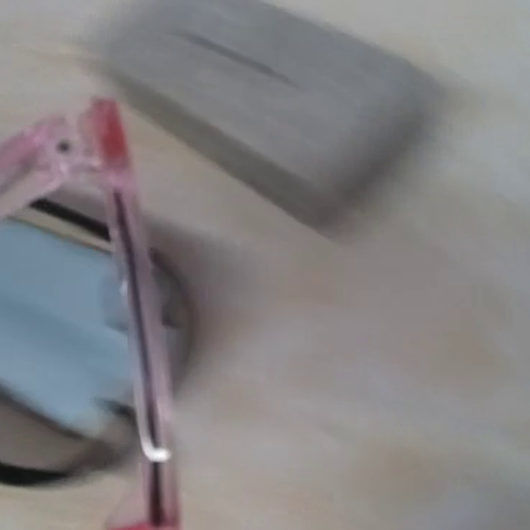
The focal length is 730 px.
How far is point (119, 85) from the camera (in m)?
0.322
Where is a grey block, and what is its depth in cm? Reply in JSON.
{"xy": [302, 109], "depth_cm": 25.2}
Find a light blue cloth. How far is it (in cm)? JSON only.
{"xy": [22, 302], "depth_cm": 28.7}
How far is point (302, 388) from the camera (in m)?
0.237
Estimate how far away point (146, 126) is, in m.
0.335
